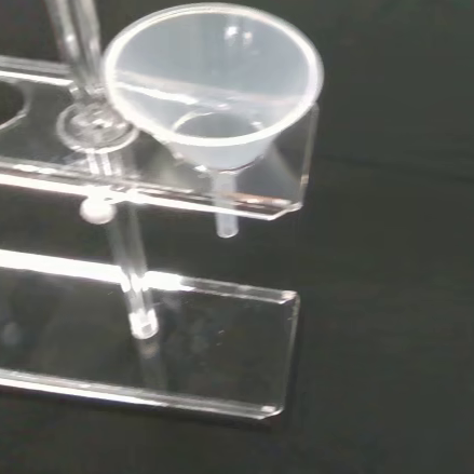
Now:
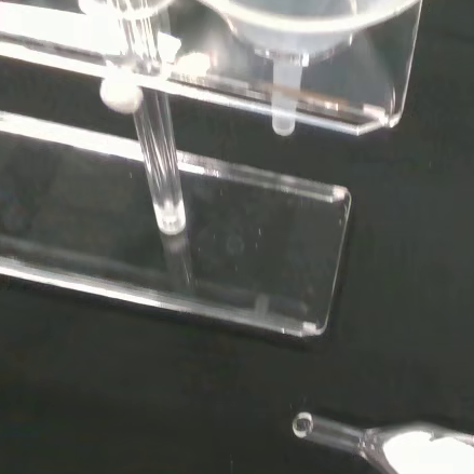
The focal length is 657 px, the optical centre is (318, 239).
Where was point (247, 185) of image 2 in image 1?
[211, 295]
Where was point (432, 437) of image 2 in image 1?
out of view
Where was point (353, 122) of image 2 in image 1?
[269, 212]
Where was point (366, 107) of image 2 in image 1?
[277, 200]
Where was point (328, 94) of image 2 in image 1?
[251, 193]
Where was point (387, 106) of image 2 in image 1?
[291, 198]
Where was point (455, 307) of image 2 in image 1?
[395, 383]
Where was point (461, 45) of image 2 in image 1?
[386, 173]
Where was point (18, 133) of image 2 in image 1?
[14, 267]
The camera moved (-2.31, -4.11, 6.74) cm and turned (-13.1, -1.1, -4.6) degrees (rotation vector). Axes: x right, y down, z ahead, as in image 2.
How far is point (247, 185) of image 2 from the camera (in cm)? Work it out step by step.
Same point in image 1: (211, 295)
Lens distortion: small
With the camera's turn undone = (211, 295) rotated by (13.1, 1.1, 4.6) degrees = (225, 136)
Disparity in y = 136 - 185 = -49 px
Pixels from centre = 136 - 239 = -103 px
Depth = (focal length * move down - pixels from centre * move ahead) / disparity = (657 * (-4.11) - (-103) * 6.74) / (-49) = (-2700.27 - (-694.22)) / (-49) = -2006.05 / (-49) = 40.9 cm
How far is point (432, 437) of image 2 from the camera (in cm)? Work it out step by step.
Same point in image 1: out of view, so can't triangulate
Estimated depth ~ 33.9 cm
